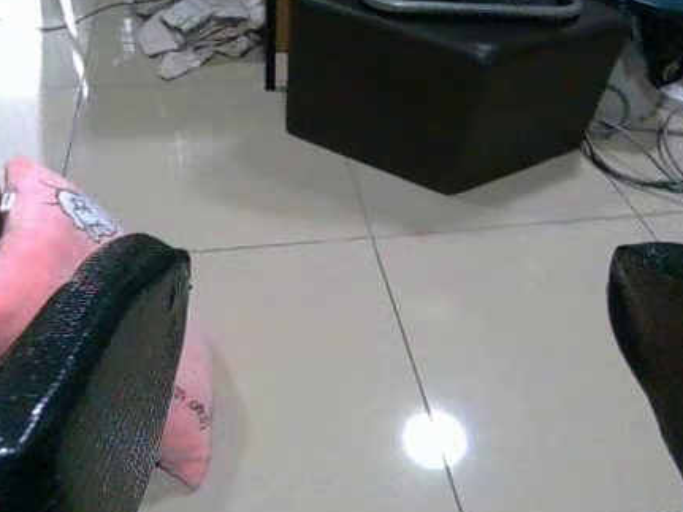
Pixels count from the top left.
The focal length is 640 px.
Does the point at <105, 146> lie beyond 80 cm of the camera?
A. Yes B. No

A

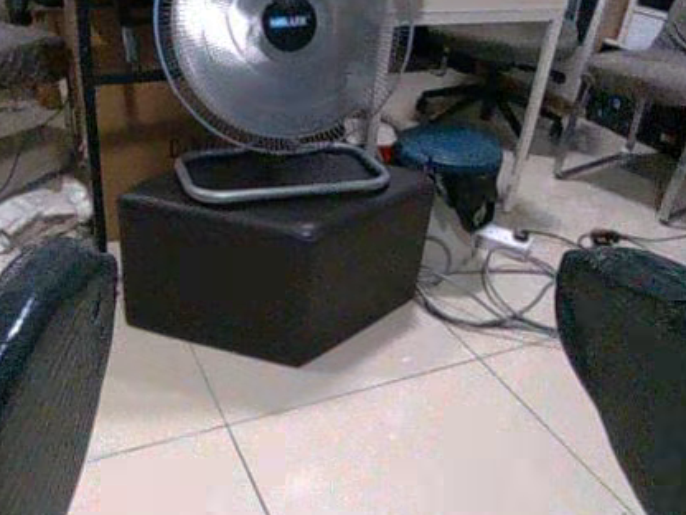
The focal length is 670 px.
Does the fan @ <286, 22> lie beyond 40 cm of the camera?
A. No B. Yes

B

